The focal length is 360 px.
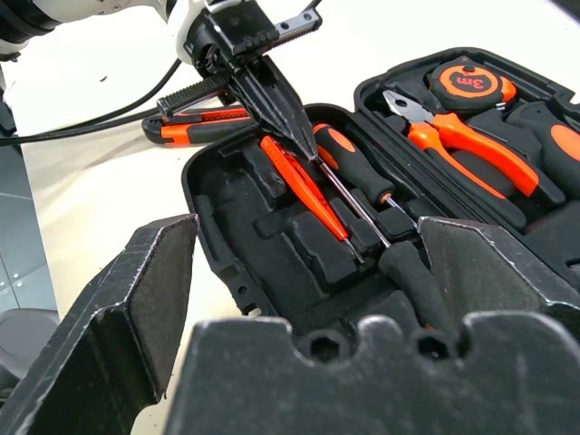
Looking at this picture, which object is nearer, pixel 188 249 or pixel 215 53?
pixel 188 249

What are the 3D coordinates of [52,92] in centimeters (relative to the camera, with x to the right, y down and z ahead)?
(-25.6, -13.5, 38.9)

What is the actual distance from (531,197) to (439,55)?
0.155m

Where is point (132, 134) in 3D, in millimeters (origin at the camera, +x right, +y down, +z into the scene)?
(-141, -76, 331)

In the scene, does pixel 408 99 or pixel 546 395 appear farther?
pixel 408 99

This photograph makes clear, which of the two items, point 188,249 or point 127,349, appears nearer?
point 127,349

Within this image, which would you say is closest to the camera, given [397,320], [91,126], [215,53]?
[397,320]

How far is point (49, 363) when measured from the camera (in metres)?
0.054

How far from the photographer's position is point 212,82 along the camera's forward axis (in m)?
0.236

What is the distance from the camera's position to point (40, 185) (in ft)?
0.999

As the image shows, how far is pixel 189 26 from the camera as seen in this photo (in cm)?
22.0

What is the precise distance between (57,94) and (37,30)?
15.8 cm

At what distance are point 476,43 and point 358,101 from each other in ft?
0.572

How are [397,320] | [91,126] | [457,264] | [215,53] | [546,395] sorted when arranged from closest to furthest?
[546,395] → [457,264] → [397,320] → [215,53] → [91,126]

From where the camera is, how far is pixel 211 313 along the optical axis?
21.4 centimetres

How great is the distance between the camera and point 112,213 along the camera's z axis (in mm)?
273

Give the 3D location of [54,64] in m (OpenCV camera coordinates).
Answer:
(-0.277, -0.182, 0.426)

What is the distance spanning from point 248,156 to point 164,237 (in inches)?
7.66

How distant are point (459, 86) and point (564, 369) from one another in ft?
0.941

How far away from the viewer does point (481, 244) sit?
71mm

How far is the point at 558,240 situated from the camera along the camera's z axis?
19.6 centimetres

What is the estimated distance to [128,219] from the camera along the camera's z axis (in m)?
0.267

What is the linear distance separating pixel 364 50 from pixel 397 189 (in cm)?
20.4
